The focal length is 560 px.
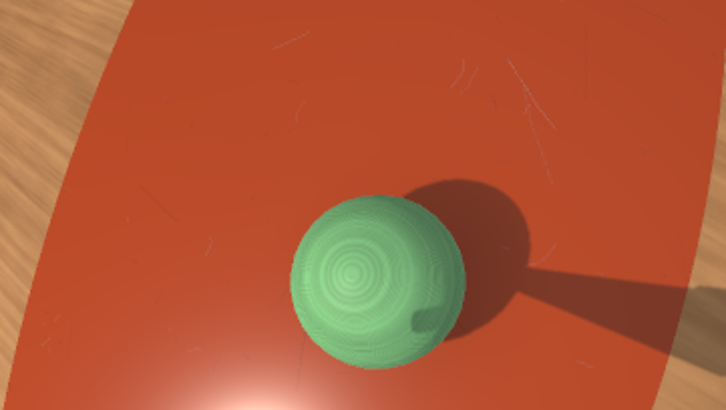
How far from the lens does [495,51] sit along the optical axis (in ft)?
0.836

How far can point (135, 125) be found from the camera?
308 millimetres

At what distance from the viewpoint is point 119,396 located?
0.274 metres

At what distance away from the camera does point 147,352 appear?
10.81 inches

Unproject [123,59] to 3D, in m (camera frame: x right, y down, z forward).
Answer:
(-0.149, -0.093, 0.323)

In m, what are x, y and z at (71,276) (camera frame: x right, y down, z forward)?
(-0.173, 0.042, 0.300)

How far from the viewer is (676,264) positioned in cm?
21.2

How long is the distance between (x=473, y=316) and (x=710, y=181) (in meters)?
0.122

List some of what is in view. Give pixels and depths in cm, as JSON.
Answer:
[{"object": "ball", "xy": [379, 282], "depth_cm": 18.1}]

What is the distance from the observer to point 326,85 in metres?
0.276

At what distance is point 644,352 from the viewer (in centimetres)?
20.9

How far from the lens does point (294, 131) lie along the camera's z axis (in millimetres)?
276
